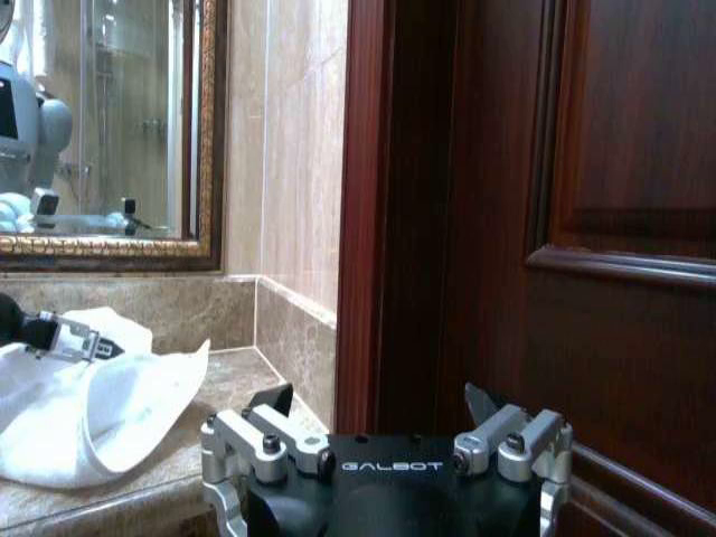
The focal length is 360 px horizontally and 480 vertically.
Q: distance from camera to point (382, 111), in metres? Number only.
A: 0.419
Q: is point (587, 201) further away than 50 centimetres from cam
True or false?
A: False
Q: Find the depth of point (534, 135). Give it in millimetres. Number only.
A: 379
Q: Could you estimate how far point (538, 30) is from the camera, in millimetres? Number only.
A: 374
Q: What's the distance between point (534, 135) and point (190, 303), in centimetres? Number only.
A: 64.1
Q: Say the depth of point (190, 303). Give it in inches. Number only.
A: 28.4
